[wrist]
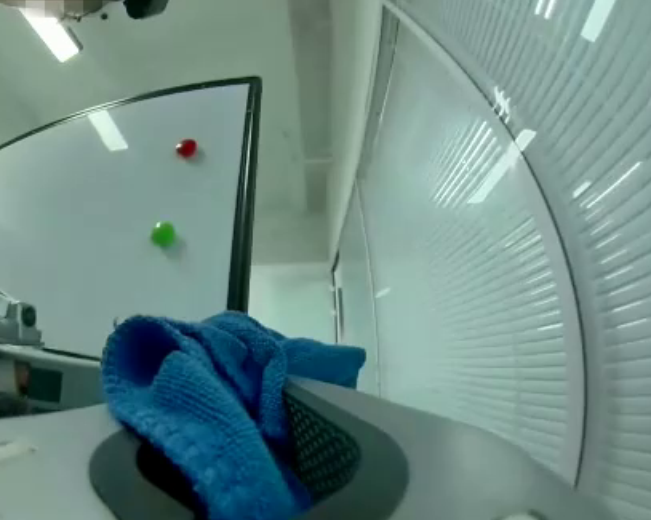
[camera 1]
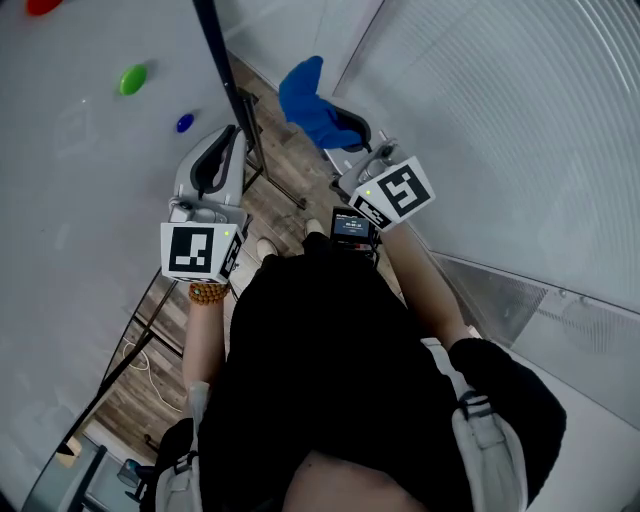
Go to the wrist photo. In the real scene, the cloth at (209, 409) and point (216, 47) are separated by 206.6 centimeters, point to point.
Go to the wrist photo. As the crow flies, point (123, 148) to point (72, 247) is 16.4 centimeters.
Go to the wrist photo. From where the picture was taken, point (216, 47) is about 125.7 centimeters away.
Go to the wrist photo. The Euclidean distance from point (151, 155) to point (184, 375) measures 32.1 centimeters.
